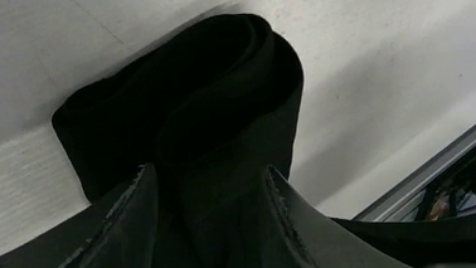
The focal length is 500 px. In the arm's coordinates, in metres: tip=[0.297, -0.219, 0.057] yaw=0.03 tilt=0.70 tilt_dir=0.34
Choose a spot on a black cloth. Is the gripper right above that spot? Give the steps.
Black cloth: pixel (204, 108)
Going straight down, the gripper lands at: (176, 143)
Gap right in the picture ≈ 0.012 m
Gap up in the picture ≈ 0.008 m
Picture right, in the arm's axes = (cos(yaw), sin(yaw)) = (cos(0.03), sin(0.03)) = (1.000, 0.030)
Picture up, in the arm's axes = (-sin(yaw), cos(yaw)) = (-0.030, 1.000)
Move = gap right * picture right + gap up * picture up = 0.012 * (1.000, 0.030) + 0.008 * (-0.030, 1.000) = (0.012, 0.008) m
Target = tip + move = (0.297, -0.219) + (0.012, 0.008) = (0.309, -0.211) m
Distance to move = sqrt(0.012^2 + 0.008^2) = 0.014 m
Lined up (within 0.02 m)? 0.014 < 0.02, so yes
